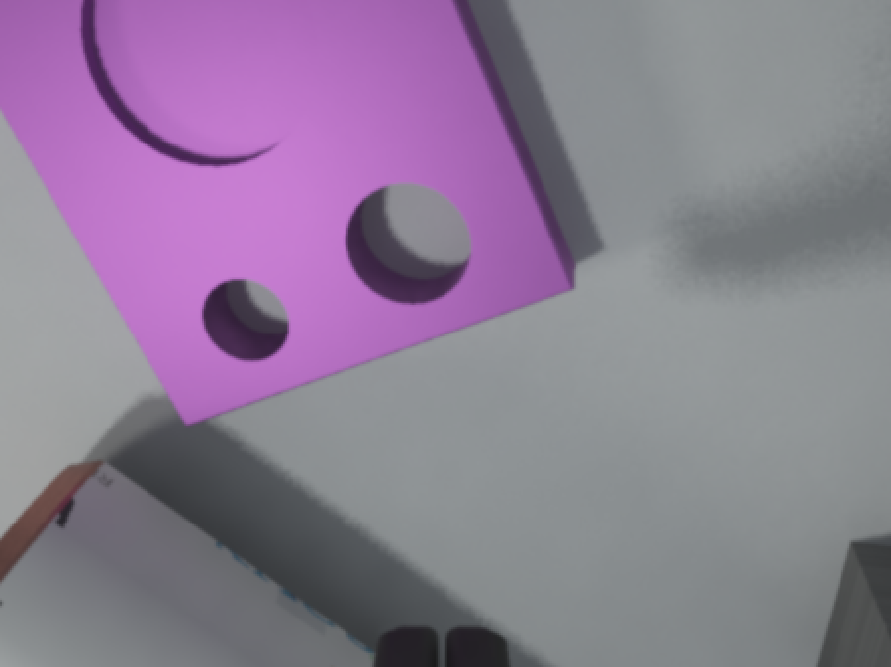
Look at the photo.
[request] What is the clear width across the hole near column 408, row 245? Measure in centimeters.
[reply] 2.2
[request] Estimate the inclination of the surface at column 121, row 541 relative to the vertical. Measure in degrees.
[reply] 8
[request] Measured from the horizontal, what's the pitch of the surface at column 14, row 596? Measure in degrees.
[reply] 44
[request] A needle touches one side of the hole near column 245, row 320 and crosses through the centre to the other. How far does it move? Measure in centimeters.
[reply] 1.6
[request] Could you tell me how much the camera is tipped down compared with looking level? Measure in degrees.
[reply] 65
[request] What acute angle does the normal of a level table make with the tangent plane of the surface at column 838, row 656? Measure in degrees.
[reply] 0
